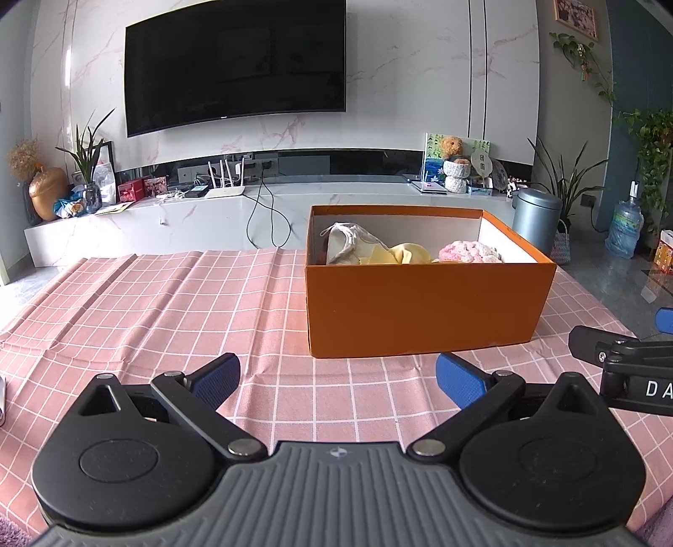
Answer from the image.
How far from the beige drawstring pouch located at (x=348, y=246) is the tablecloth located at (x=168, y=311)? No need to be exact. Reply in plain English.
Best guess: 29 cm.
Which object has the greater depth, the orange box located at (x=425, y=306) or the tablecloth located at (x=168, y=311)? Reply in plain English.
The tablecloth lies farther out.
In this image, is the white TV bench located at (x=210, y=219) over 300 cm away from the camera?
No.
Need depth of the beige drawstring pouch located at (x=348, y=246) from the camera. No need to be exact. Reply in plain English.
I'd say 37 cm.
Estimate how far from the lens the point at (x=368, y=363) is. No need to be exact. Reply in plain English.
I'd estimate 35 cm.
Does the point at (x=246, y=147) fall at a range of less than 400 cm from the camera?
Yes.
